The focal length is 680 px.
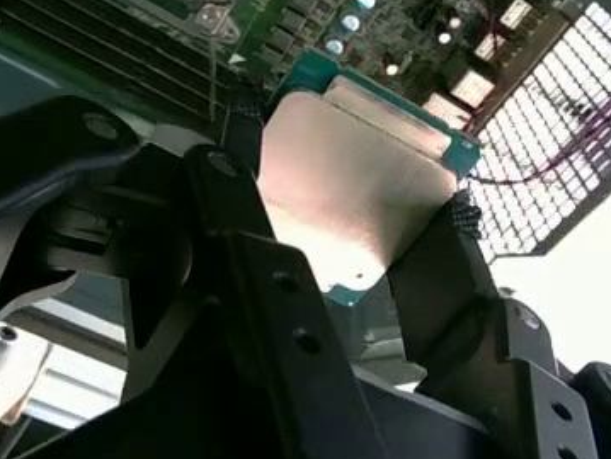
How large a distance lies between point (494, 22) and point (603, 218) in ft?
0.458

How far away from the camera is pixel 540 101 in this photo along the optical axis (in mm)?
276

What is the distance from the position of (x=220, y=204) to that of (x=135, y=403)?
3.6cm

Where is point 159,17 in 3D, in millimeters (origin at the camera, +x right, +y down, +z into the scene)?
(-69, -100, 314)

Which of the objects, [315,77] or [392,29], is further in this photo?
[392,29]

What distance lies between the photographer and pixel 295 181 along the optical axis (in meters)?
0.141

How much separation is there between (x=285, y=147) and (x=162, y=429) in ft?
0.255

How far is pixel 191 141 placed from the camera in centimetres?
12.1

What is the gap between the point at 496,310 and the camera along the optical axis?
0.395ft

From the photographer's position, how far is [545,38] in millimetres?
293

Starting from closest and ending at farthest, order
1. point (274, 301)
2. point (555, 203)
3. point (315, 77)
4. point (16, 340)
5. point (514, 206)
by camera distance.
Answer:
point (274, 301), point (315, 77), point (555, 203), point (514, 206), point (16, 340)

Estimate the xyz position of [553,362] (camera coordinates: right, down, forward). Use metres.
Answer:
(0.041, 0.022, 0.111)

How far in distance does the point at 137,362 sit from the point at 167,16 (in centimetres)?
24.9

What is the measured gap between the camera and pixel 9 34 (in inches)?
12.53

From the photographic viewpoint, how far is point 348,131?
13.4 centimetres

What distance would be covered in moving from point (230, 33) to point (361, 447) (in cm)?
27.9

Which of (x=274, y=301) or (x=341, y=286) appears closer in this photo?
(x=274, y=301)

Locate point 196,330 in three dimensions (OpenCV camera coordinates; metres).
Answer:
(-0.014, 0.013, 0.087)

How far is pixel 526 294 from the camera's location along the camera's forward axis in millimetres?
234

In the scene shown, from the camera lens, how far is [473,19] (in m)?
0.309

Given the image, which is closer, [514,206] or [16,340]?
[514,206]

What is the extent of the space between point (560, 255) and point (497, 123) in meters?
0.105

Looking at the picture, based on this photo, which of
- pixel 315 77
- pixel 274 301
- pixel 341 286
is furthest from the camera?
pixel 341 286
